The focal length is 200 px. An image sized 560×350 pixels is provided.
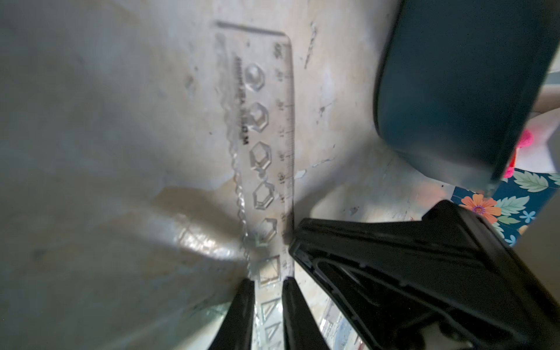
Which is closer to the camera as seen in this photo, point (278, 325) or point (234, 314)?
point (234, 314)

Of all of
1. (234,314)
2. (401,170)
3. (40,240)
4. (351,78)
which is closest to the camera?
(40,240)

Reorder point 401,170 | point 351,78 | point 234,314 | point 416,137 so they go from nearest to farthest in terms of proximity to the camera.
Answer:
point 234,314
point 351,78
point 416,137
point 401,170

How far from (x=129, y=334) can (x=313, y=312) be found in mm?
60

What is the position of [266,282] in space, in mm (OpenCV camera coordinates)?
(-2, 47, 92)

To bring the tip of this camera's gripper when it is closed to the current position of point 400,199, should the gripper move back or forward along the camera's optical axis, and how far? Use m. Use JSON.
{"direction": "forward", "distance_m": 0.098}

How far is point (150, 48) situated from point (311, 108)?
0.057 metres

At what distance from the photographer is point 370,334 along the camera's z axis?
0.088 metres

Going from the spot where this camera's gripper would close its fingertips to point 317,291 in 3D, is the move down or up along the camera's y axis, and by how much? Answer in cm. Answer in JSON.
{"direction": "down", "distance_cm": 2.5}

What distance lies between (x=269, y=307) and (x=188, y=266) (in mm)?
54

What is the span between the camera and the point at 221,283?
0.075 m

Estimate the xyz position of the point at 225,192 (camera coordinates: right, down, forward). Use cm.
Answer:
(-1.6, 0.5, 6.6)

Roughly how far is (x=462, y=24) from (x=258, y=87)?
94 mm

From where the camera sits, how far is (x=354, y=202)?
5.10 inches

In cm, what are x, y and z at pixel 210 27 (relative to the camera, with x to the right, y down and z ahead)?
(-1.6, -3.7, 5.2)

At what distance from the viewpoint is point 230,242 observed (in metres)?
0.072

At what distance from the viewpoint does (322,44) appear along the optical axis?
0.249ft

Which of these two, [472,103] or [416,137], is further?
[416,137]

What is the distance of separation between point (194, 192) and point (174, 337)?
5.2 cm

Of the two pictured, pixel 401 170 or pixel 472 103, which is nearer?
pixel 472 103

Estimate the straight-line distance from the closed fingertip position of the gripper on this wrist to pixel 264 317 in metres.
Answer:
0.016

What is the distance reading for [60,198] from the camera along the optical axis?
43 millimetres

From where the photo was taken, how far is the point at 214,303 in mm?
77

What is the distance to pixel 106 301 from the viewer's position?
0.054 meters

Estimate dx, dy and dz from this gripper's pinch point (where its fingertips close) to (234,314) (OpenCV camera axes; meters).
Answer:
(-0.013, -0.004, -0.026)

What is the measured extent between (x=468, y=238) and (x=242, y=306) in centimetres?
9.6

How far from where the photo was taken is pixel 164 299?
6.4cm
